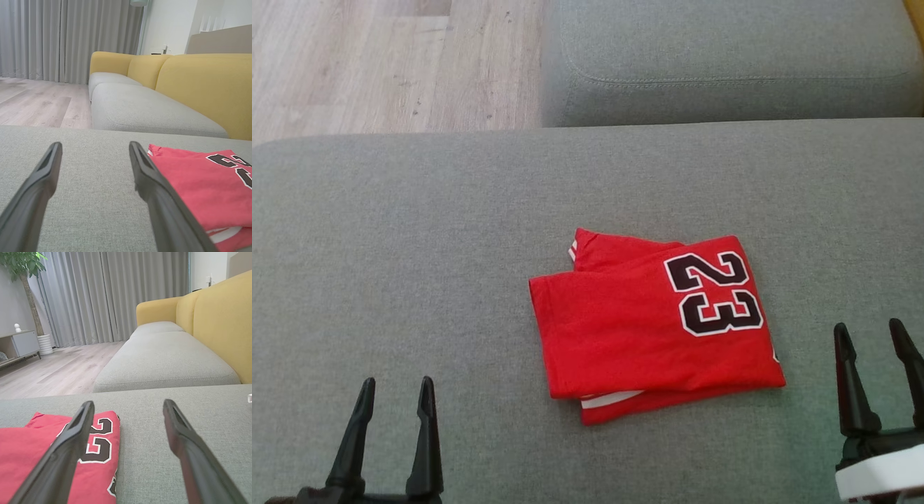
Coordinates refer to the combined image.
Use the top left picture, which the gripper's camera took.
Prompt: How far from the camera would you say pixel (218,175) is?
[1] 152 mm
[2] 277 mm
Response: 2

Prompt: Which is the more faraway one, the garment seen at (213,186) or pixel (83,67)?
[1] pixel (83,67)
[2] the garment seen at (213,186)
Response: 1

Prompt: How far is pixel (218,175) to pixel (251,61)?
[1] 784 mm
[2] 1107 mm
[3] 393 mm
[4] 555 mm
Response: 1

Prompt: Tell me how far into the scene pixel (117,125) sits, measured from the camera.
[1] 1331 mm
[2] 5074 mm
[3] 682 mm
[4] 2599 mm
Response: 3

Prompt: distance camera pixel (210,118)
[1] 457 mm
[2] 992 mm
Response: 2

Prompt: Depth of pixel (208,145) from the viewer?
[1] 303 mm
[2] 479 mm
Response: 2

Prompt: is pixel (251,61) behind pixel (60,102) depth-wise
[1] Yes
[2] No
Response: 2

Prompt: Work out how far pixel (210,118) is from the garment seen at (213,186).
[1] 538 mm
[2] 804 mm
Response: 2

